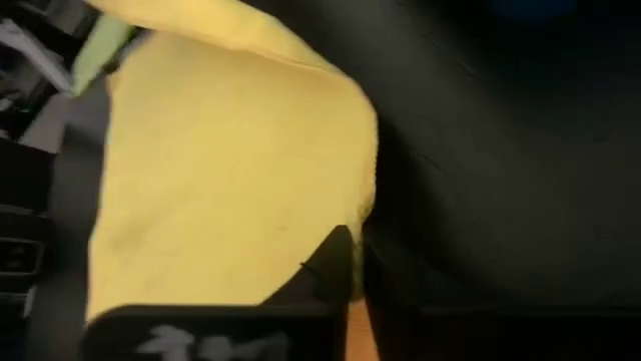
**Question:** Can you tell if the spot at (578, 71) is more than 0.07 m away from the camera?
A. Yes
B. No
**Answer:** A. Yes

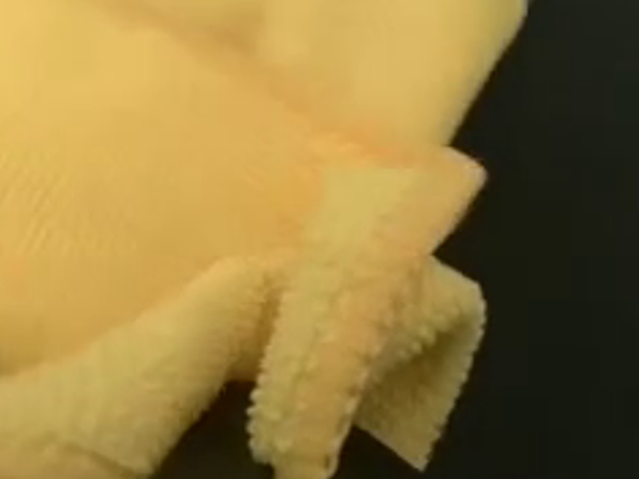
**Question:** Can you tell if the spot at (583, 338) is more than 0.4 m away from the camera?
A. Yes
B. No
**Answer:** B. No

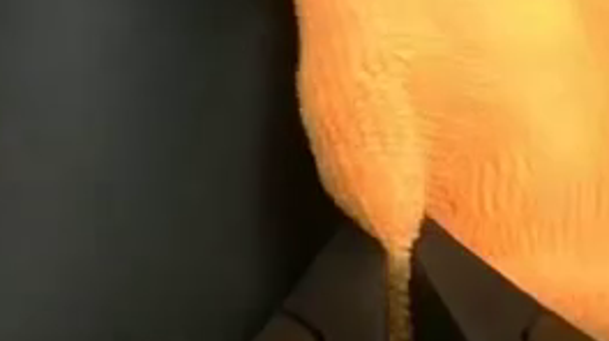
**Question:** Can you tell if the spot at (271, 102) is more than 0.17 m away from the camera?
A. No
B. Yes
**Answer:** A. No

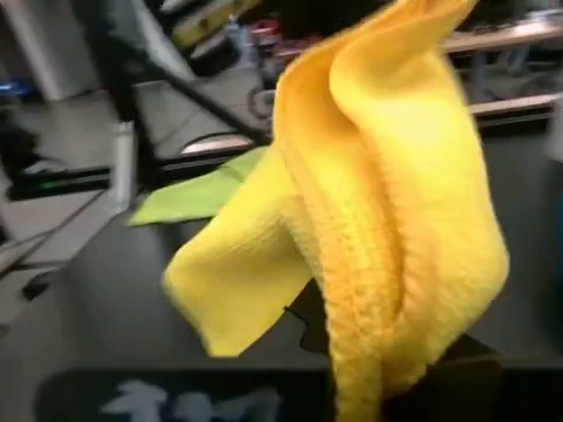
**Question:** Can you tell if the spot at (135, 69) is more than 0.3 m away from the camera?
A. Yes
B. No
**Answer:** A. Yes

